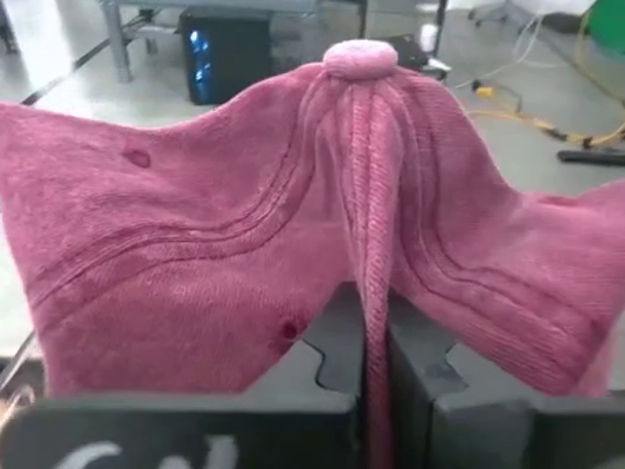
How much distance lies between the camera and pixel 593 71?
147.08 inches

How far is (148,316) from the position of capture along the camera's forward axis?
0.374 ft

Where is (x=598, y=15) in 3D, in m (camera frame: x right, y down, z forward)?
(2.692, -2.058, 4.142)

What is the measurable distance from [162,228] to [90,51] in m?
4.258

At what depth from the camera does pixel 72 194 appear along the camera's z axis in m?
0.121

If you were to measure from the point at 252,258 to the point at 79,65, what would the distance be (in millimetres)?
3994

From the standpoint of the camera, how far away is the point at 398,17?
12.716 feet

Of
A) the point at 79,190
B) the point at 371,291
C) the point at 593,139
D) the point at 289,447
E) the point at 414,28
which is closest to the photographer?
the point at 289,447

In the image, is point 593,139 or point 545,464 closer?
point 545,464

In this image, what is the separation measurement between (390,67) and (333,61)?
0.050 ft

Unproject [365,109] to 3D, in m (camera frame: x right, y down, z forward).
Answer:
(0.014, -0.032, 0.115)

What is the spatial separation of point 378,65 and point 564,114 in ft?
11.355

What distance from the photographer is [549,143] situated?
2.677m

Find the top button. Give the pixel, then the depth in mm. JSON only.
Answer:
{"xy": [362, 56], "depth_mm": 118}

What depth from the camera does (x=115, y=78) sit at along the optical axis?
127.07 inches

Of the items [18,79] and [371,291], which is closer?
[371,291]

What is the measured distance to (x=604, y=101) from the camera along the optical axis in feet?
10.524

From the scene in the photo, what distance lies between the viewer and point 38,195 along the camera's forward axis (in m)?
0.120
